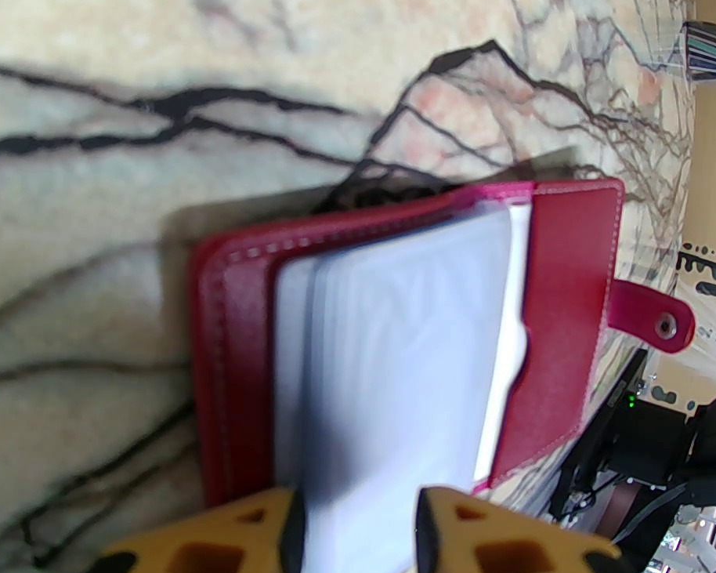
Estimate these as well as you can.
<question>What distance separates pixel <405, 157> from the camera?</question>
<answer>0.101 meters.</answer>
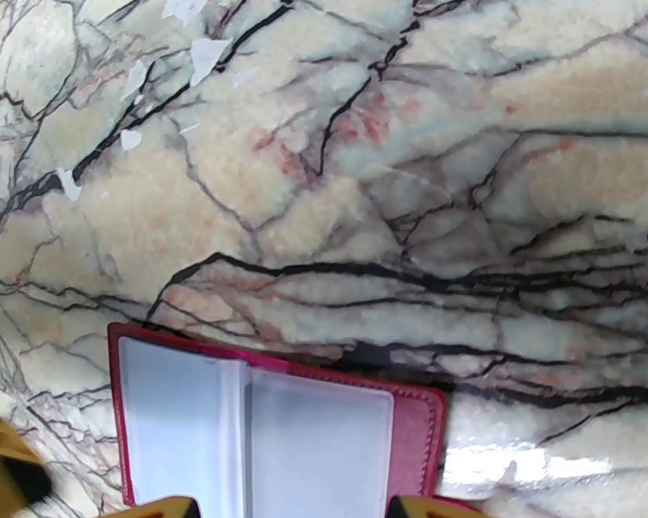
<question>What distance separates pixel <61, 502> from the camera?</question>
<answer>0.273 meters.</answer>
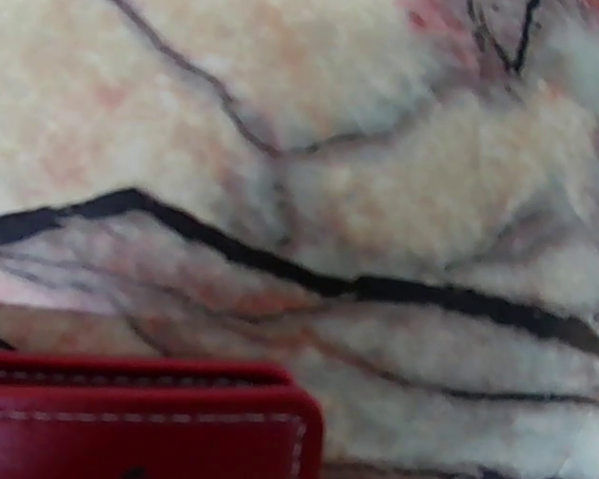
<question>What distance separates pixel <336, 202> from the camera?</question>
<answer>0.081 meters.</answer>
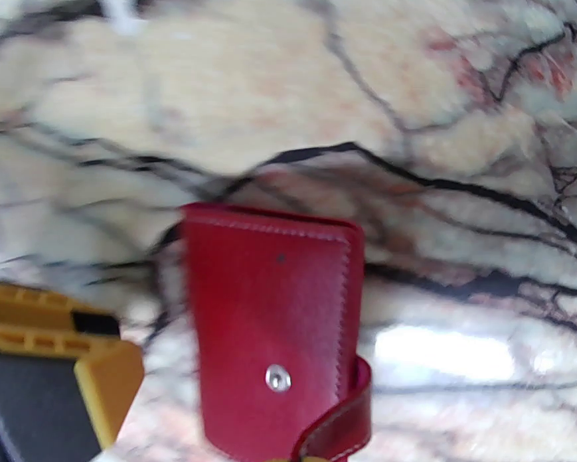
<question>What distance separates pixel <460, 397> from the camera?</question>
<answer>0.156 meters.</answer>
